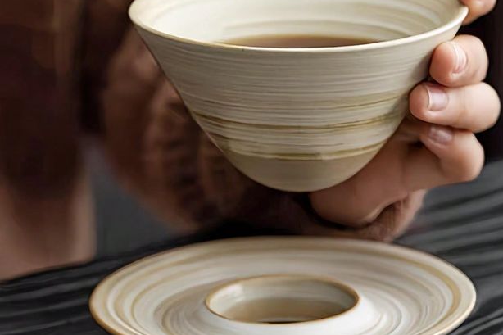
Please tell me the depth of the ceramic saucer at [283, 305] as seen from the camera. (Unit: centimeters)

~52.1 centimeters

Need depth of the ceramic cup at [296, 85] from the camera. (Unit: centimeters)

~47.1 centimeters

What's the 3D distance the ceramic cup at [296, 85] to the ceramic saucer at [283, 305], in centimeters?

~8.5 centimeters

